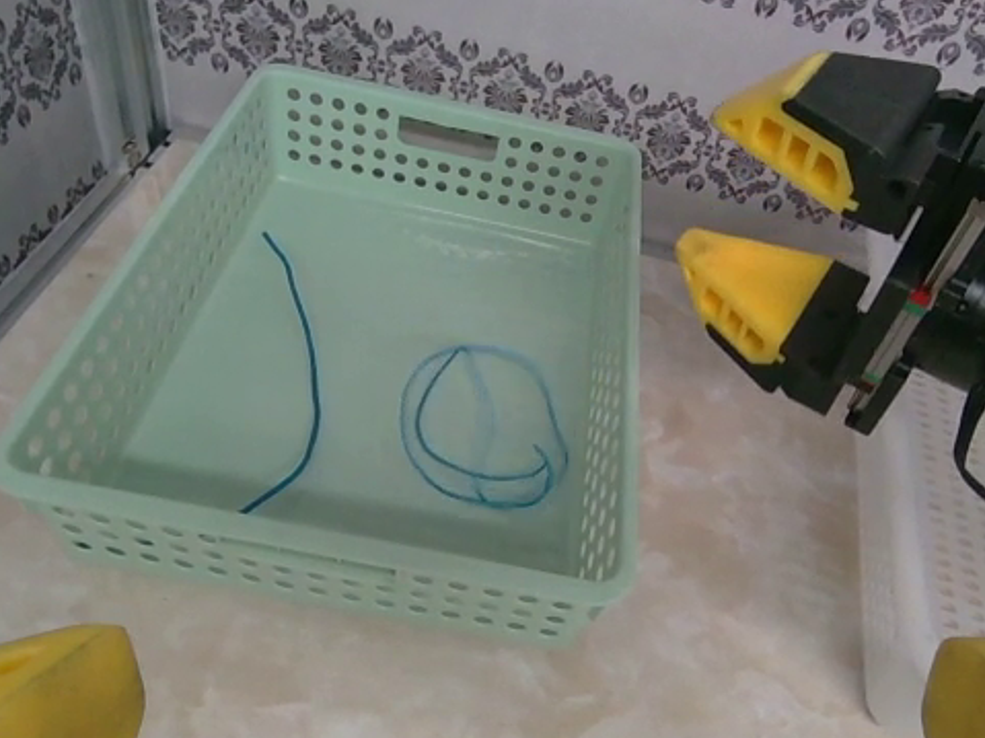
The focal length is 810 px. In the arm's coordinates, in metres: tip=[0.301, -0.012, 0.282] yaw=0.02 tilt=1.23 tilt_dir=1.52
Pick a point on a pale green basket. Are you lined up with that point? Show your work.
Pale green basket: at (613, 350)
Where the gripper would land if it went straight down: below the image
Gap right in the image ≈ 0.088 m
Gap up in the image ≈ 0.274 m
Image right, in the arm's axes = (cos(yaw), sin(yaw)) = (cos(0.02), sin(0.02)) = (1.000, 0.020)
Image up, in the arm's axes = (-sin(yaw), cos(yaw)) = (-0.020, 1.000)
Move = gap right × image right + gap up × image up = 0.088 × (1.000, 0.020) + 0.274 × (-0.020, 1.000) = (0.083, 0.276) m
Goal = tip + move = (0.301, -0.012) + (0.083, 0.276) = (0.384, 0.264) m
Distance to move = √(0.083² + 0.276²) = 0.288 m
Lined up (within 0.02 m)? 0.288 ≥ 0.02, so no
